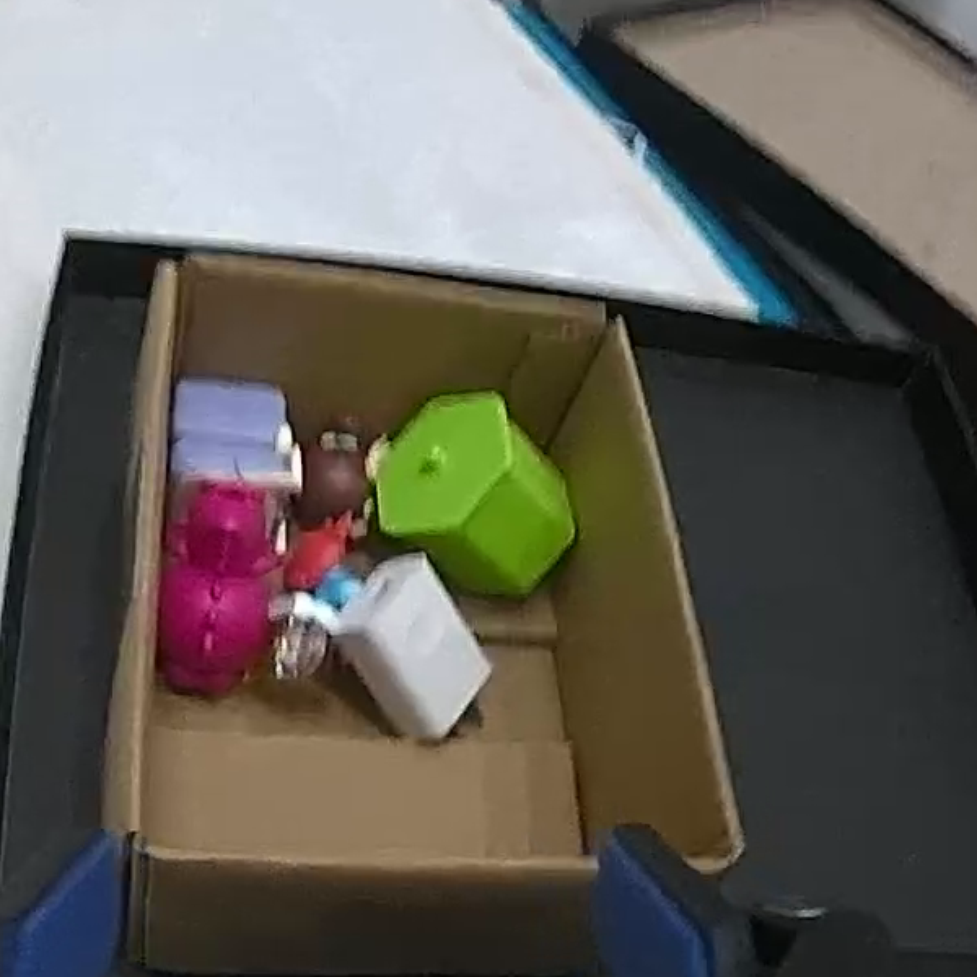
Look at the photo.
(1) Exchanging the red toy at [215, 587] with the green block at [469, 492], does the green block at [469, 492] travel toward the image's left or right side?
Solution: left
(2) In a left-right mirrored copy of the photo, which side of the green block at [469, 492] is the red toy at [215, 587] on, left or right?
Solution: right
